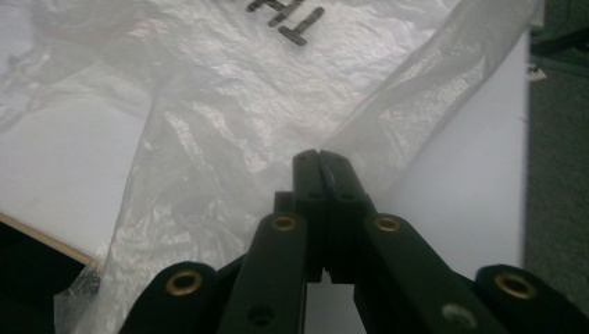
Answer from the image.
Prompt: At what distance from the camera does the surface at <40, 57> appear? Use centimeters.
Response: 19.6 centimeters

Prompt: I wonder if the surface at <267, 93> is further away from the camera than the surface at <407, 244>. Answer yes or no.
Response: yes

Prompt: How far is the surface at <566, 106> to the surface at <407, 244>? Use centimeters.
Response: 138.1 centimeters

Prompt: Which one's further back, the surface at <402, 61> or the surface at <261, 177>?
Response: the surface at <402, 61>

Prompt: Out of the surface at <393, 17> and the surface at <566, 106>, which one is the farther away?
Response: the surface at <566, 106>

